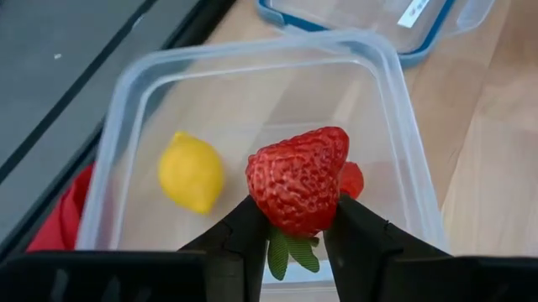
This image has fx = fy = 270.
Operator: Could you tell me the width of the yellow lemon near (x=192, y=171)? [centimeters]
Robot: About 4.3 centimetres
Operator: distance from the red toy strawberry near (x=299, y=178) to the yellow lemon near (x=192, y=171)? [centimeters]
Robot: About 11.0 centimetres
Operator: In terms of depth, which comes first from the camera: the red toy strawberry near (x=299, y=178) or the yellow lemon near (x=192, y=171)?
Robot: The red toy strawberry
